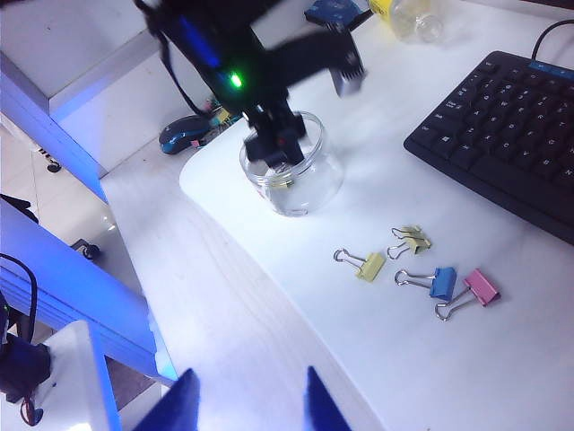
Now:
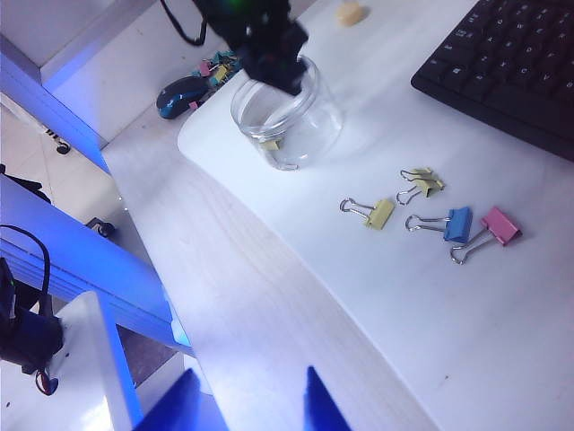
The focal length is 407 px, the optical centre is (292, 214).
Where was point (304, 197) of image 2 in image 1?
[300, 244]
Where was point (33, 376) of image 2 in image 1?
[18, 405]
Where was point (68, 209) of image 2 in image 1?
[54, 229]
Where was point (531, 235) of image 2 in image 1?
[508, 298]
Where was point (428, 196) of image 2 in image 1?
[416, 253]
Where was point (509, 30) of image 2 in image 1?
[494, 107]
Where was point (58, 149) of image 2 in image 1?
[49, 167]
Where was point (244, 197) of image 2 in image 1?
[242, 239]
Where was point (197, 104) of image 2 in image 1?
[199, 143]
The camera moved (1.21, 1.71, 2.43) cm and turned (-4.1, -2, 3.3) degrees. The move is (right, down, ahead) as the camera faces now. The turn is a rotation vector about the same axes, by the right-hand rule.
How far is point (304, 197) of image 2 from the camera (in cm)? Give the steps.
Same point in image 1: (300, 244)
Lens distortion: small
Without the rotation = (300, 244) rotated by (4.1, 2, -3.3) degrees = (315, 214)
Parallax in y = 214 - 197 = 17 px
Pixels from centre = 214 - 214 = 0 px
Depth = (focal length * move down - pixels from centre * move ahead) / parallax = (407 * 1.71 - 0 * 2.43) / 17 = (695.97 - 0) / 17 = 695.97 / 17 = 40.9 cm
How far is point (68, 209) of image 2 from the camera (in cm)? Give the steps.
Same point in image 1: (54, 229)
Lens distortion: small
Without the rotation = (54, 229) rotated by (4.1, 2, -3.3) degrees = (73, 213)
Parallax in x = 73 - 68 = 5 px, too small to triangulate
Depth by eye ~ 224.4 cm
